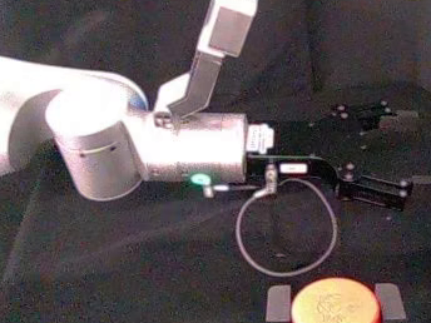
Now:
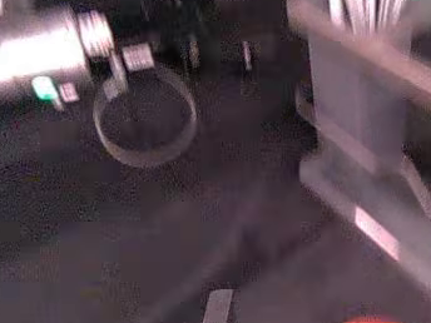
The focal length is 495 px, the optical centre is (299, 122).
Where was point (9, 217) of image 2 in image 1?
[133, 288]
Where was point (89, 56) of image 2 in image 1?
[248, 152]
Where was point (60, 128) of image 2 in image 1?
[204, 215]
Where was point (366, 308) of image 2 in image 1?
out of view
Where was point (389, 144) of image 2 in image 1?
out of view
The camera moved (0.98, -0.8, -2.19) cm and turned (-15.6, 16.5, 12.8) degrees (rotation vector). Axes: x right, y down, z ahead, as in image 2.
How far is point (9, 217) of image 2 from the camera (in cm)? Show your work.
In image 1: (133, 288)
Lens distortion: small
Corrected for the turn = (133, 288) rotated by (15.6, -16.5, -12.8) degrees = (3, 211)
Parallax in x = 3 - 9 = -6 px, too small to triangulate
Depth: about 41.2 cm
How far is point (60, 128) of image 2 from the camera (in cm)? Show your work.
In image 1: (204, 215)
Lens distortion: small
Corrected for the turn = (204, 215) rotated by (15.6, -16.5, -12.8) degrees = (57, 119)
Parallax in y = 119 - 128 = -9 px, too small to triangulate
Depth: about 50.3 cm
